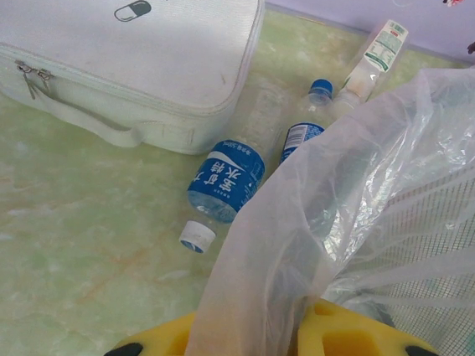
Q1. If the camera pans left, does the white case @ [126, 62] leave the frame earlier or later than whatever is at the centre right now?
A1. Later

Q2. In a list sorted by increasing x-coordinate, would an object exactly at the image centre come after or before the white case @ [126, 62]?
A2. After

